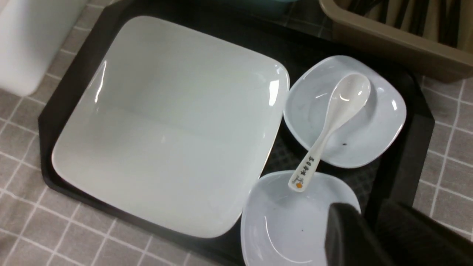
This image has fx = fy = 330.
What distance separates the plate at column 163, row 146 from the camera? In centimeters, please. 41.1
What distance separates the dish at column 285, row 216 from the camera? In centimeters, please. 38.7
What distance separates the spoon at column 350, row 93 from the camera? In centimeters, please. 41.1
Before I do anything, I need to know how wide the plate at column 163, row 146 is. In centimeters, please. 24.4
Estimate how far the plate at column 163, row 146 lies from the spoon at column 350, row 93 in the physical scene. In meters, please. 0.238
